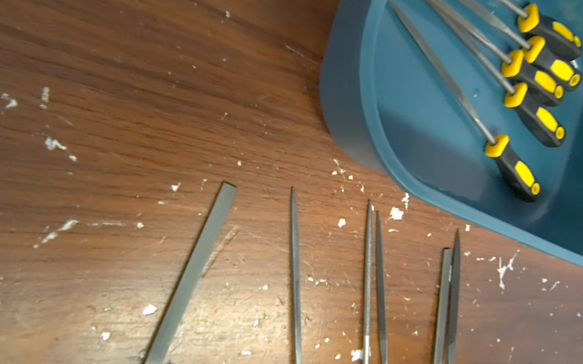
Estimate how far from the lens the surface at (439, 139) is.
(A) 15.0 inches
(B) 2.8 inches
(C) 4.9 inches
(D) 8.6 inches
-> (D)
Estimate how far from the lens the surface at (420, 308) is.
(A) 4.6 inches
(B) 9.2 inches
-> (B)
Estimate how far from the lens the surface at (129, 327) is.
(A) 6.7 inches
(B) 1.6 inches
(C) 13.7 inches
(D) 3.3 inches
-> (A)
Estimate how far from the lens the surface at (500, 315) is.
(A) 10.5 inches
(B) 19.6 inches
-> (A)
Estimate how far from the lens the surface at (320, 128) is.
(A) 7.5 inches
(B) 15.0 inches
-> (A)
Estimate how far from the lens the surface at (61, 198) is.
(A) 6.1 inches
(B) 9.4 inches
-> (A)
